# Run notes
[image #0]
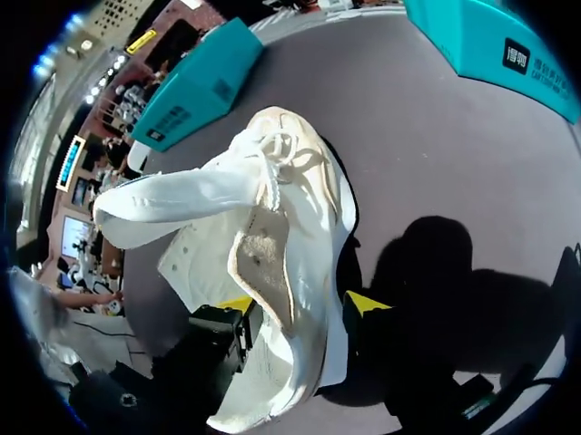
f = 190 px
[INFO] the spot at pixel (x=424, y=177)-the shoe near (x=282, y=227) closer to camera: the shoe near (x=282, y=227)
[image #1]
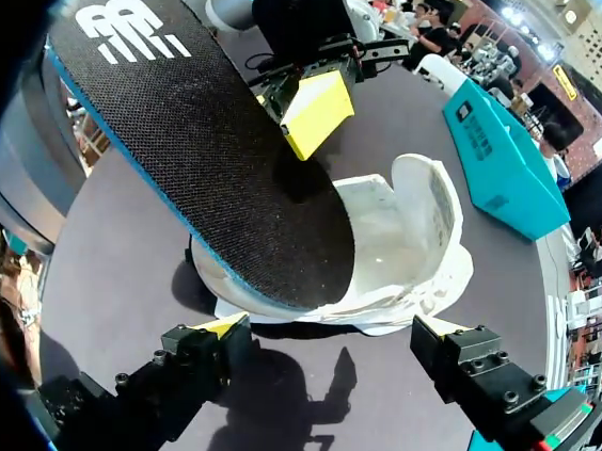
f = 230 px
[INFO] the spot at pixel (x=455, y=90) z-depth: 1.023 meters
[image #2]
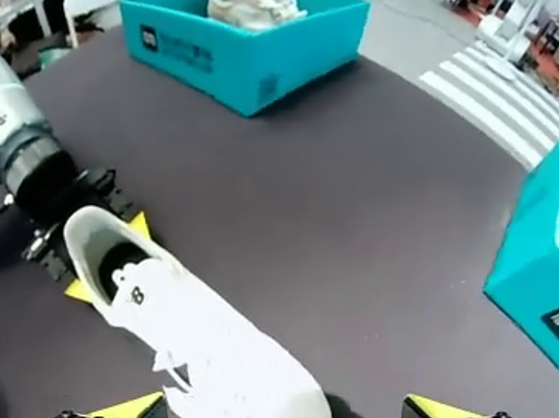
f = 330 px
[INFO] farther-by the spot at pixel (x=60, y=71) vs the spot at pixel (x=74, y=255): 0.350 meters
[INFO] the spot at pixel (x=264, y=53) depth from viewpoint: 0.406 meters
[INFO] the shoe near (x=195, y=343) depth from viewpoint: 0.215 meters
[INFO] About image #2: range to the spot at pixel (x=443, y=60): 2.377 meters
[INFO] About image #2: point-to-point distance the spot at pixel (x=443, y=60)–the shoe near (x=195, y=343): 2.984 meters
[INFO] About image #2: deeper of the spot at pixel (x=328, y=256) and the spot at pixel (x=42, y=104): the spot at pixel (x=42, y=104)
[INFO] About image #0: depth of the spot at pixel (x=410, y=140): 0.160 meters
